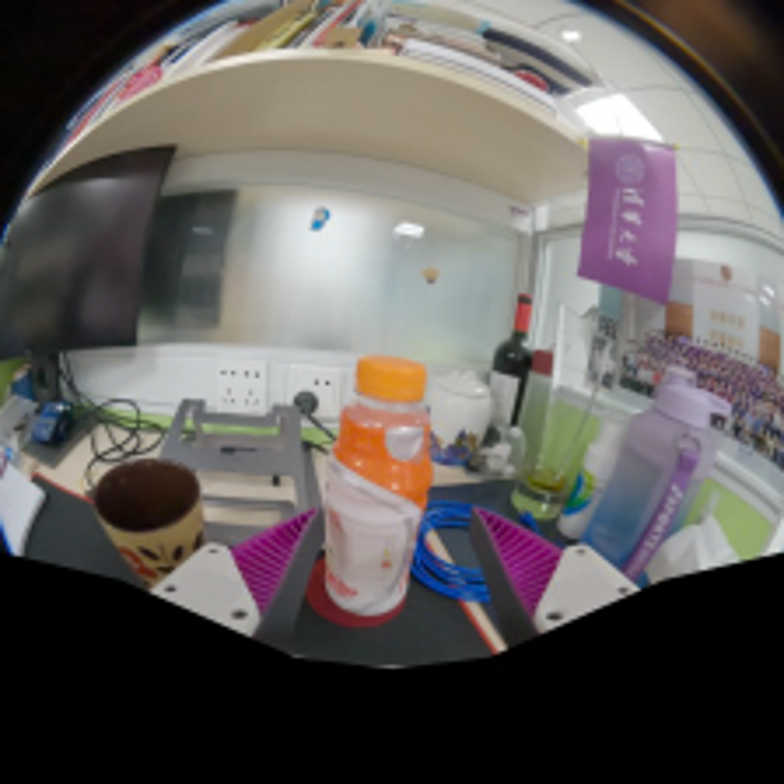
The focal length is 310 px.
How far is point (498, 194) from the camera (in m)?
0.441
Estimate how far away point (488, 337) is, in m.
0.548
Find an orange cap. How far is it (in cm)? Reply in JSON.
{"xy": [376, 376], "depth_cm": 15.1}
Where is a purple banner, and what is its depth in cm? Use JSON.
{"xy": [624, 246], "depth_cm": 21.0}
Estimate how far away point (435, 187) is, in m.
0.419
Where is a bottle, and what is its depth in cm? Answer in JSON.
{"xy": [379, 470], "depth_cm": 15.5}
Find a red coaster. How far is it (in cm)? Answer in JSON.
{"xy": [316, 593], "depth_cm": 20.1}
